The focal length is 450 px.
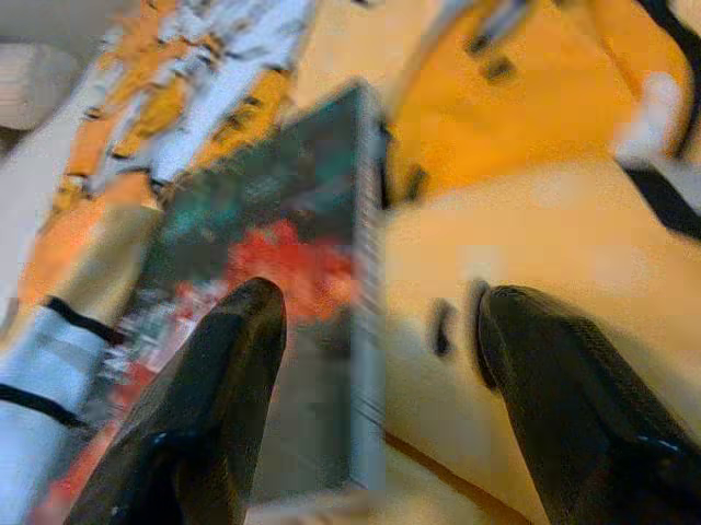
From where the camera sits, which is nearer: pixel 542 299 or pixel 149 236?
pixel 542 299

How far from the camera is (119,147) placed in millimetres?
450

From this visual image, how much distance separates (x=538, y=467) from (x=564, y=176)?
0.08 m

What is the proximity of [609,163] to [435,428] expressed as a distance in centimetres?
8.7

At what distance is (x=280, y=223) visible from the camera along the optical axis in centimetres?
18.5

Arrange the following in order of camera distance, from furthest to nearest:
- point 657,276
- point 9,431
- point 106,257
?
1. point 106,257
2. point 9,431
3. point 657,276

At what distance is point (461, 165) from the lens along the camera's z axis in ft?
0.51

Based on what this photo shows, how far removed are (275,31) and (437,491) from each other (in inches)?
14.52

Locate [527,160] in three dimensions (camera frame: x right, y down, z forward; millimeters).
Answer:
(58, -32, 144)

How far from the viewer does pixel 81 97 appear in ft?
2.58

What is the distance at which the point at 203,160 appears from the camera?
31.3 cm

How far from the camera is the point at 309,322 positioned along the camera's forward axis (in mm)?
139

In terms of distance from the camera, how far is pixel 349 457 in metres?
0.11

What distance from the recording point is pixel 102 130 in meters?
0.53

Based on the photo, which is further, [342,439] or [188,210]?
[188,210]

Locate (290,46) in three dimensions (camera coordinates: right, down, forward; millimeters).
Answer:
(-45, -157, 329)

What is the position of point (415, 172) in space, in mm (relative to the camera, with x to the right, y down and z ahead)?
(24, -32, 168)

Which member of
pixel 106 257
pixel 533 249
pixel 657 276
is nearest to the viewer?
pixel 657 276

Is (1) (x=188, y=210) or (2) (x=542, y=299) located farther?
(1) (x=188, y=210)

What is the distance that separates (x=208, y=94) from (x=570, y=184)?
0.34 m

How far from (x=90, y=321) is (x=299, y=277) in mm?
122

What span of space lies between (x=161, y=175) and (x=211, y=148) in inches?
2.26

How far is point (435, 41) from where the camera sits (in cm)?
20.1
